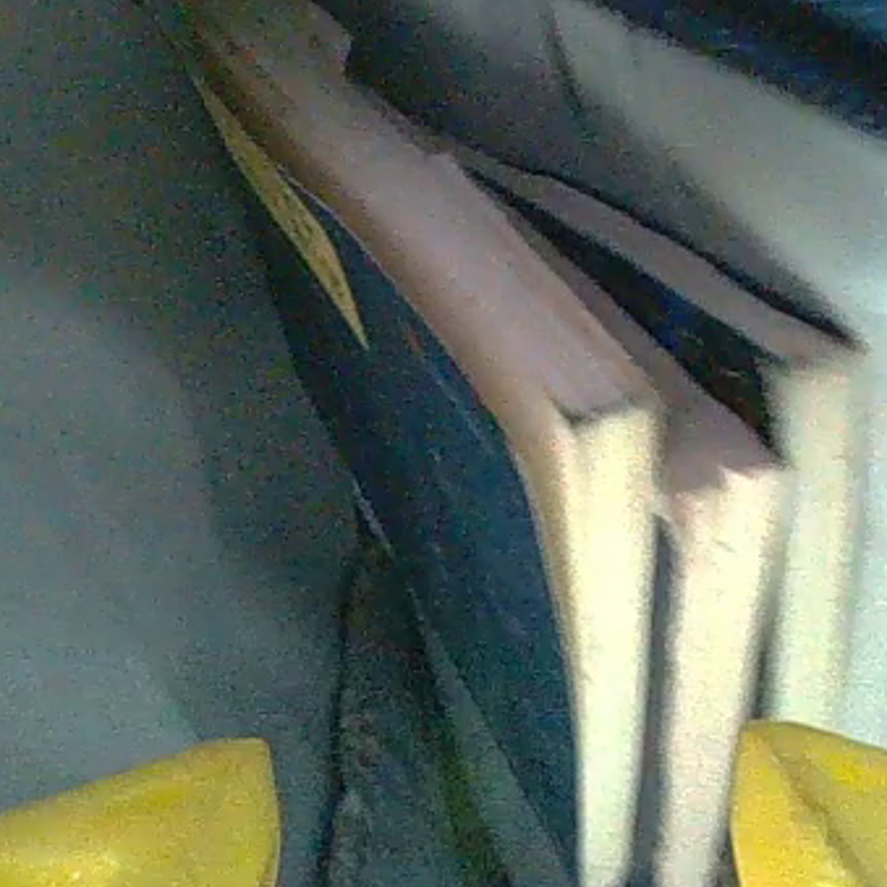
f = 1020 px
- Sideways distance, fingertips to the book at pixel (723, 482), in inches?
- 1.1 inches right
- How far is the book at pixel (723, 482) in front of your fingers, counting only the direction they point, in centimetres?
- Around 3.6 centimetres
